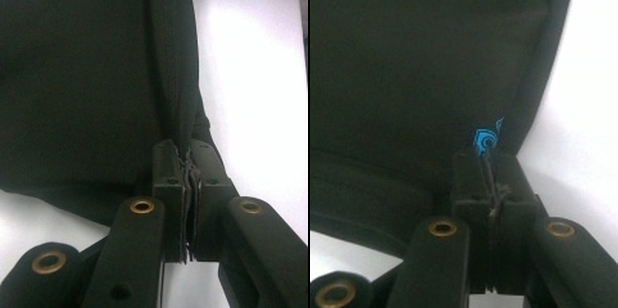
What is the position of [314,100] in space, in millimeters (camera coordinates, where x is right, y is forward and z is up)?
(-67, 146, 24)

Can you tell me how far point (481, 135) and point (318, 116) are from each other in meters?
0.072

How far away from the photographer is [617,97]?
0.489 ft

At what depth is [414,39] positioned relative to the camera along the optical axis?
0.153 metres

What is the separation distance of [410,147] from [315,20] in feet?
0.273

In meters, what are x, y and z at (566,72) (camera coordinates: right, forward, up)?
(0.046, 0.153, 0.036)

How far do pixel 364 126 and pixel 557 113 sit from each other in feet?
0.272

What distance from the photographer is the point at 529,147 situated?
140 millimetres

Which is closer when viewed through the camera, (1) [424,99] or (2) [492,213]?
(2) [492,213]

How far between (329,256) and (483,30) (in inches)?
4.53

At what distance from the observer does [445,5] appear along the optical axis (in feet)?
0.520

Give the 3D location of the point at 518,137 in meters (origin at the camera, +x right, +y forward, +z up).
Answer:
(0.022, 0.135, 0.006)

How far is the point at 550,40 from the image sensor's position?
15.1 centimetres

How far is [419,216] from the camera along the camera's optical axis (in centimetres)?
11.7

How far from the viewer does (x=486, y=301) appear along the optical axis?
0.112 m

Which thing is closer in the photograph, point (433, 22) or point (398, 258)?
point (398, 258)

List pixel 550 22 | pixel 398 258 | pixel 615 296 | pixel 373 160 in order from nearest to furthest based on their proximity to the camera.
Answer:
pixel 615 296 < pixel 398 258 < pixel 373 160 < pixel 550 22

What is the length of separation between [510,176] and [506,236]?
0.018 m

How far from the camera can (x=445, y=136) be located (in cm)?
13.5

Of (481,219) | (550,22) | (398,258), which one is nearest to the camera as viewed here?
(481,219)

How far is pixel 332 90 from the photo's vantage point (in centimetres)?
14.8

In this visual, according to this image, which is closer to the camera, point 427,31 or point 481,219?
point 481,219

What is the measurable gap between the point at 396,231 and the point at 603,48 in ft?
0.405
